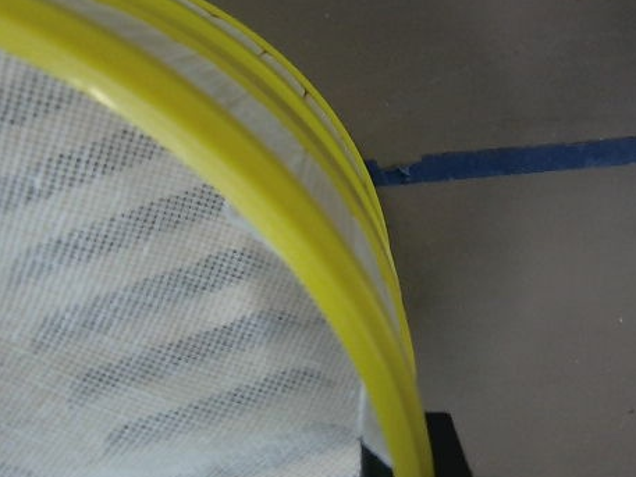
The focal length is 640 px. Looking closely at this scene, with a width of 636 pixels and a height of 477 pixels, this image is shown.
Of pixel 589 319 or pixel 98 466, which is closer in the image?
pixel 98 466

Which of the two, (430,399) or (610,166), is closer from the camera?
(610,166)

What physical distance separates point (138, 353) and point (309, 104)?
0.083m

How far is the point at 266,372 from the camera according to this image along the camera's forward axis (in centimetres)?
14.9

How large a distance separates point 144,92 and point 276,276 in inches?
2.23

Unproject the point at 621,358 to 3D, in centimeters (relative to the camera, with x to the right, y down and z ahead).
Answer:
(12.2, 4.8, 25.3)

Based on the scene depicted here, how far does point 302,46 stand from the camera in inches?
8.55

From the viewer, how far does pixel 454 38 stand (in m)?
0.216

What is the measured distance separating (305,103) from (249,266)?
5.3cm

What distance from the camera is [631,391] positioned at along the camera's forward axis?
10.14 inches

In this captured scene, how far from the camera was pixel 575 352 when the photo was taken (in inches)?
9.93

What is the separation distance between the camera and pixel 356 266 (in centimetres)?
10.8

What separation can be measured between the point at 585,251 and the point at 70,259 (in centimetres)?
18.2

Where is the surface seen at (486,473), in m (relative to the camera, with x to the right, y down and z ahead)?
(0.071, 0.099, 0.269)

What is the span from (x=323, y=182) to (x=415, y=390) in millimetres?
41

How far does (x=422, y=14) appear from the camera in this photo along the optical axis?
21.3 centimetres

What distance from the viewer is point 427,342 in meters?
0.251

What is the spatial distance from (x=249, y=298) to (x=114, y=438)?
1.97 inches

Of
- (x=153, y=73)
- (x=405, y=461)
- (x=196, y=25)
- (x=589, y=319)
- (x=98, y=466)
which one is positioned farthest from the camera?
(x=589, y=319)

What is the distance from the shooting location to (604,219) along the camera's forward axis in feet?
0.771

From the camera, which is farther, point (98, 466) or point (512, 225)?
point (512, 225)

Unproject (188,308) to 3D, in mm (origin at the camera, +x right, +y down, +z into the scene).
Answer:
(-28, 15, 145)

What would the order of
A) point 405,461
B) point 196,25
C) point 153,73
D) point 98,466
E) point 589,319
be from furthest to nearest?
1. point 589,319
2. point 98,466
3. point 196,25
4. point 405,461
5. point 153,73
